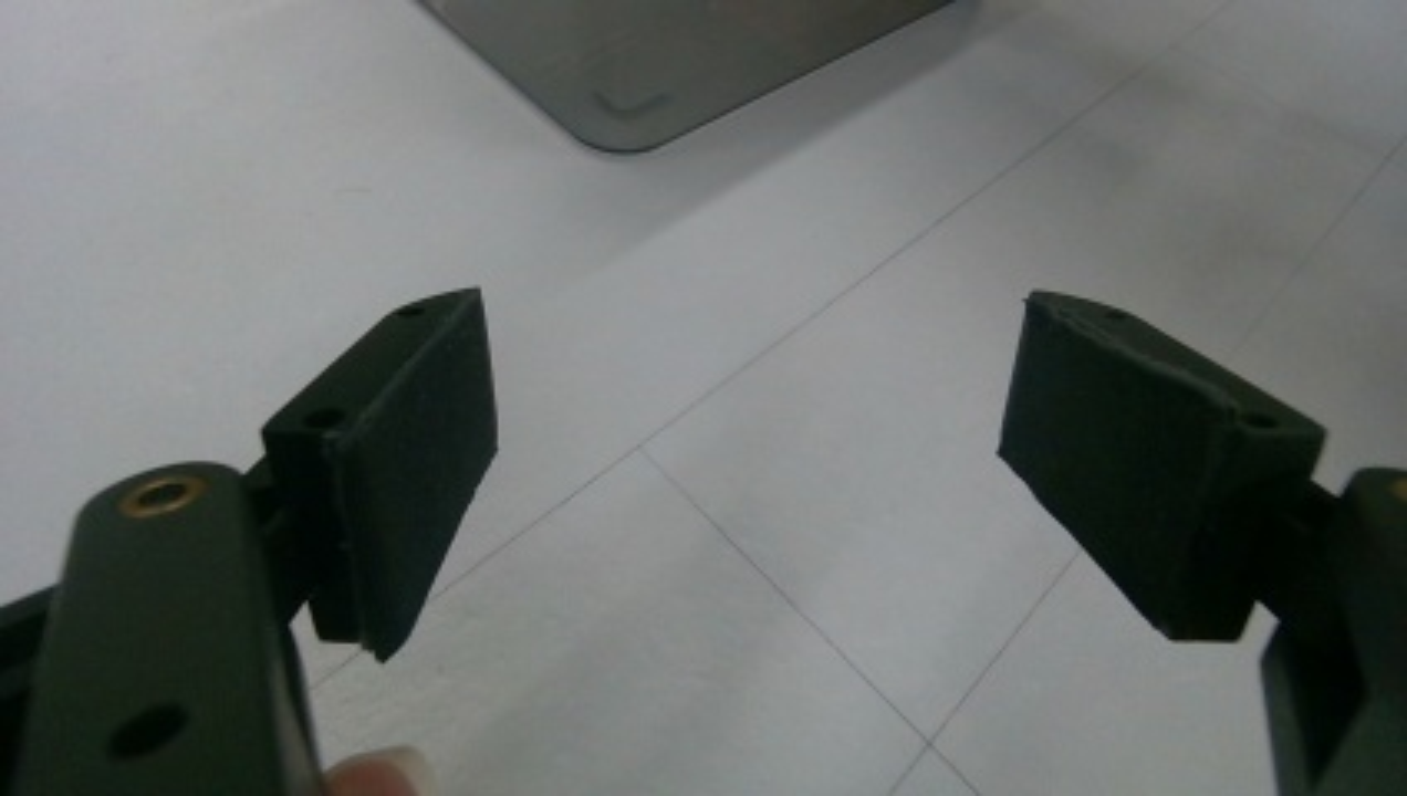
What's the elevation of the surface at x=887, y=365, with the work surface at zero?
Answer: approx. 0.0 cm
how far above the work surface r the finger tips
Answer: approx. 7.2 cm
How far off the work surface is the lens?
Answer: approx. 16.0 cm
